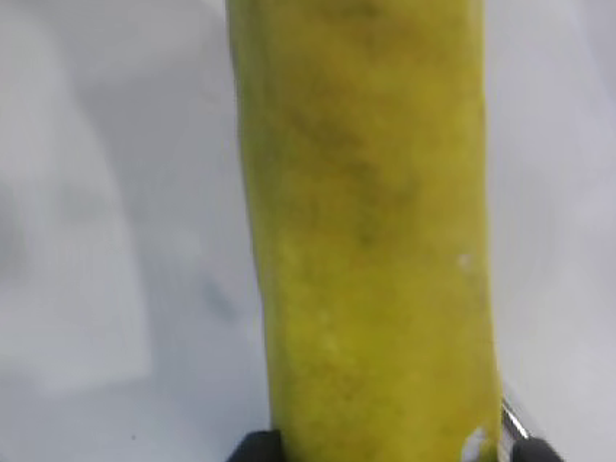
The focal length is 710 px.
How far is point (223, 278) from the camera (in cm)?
17.0
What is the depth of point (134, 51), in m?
0.168
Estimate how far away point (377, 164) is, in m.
0.095
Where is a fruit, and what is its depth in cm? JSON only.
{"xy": [371, 266], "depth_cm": 9.7}
